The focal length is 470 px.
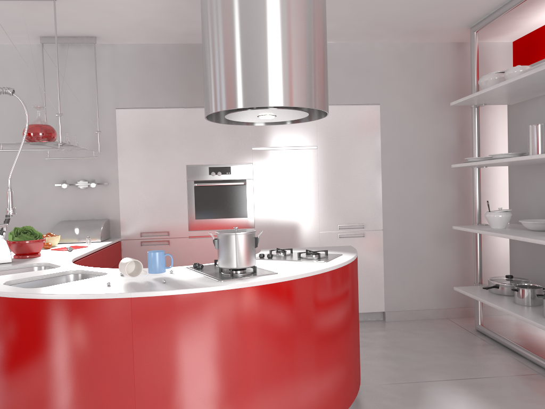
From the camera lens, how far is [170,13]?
138 inches

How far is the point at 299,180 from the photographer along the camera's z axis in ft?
14.2

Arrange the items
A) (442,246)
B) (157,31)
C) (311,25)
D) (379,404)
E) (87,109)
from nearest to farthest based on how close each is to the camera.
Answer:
(311,25) < (379,404) < (157,31) < (87,109) < (442,246)

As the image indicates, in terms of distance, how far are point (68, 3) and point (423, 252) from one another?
11.8 ft

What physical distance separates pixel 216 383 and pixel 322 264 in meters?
0.79

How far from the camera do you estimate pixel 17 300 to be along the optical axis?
1.94 metres

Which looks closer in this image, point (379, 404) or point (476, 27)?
point (379, 404)

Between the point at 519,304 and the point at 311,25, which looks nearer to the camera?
the point at 311,25

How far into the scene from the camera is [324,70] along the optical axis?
2332 millimetres

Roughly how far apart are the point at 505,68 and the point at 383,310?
8.44 feet

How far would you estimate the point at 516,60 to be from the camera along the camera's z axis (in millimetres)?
4425

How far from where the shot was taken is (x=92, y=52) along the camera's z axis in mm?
4153

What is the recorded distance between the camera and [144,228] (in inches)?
167

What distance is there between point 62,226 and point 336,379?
272 cm

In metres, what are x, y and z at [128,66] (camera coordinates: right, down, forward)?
(-1.28, -1.22, 4.18)

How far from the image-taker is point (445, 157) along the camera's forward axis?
4.46m

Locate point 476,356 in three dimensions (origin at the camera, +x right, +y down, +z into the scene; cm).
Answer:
(150, 112, 347)

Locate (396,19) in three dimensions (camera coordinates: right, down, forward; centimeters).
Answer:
(99, -148, 377)

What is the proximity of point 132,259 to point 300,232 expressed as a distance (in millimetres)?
2423

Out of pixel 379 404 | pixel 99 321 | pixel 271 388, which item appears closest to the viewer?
pixel 99 321

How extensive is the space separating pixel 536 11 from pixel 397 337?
2830 millimetres

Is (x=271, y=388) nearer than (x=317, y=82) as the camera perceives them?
Yes

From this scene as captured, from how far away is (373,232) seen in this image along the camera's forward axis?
14.5 ft
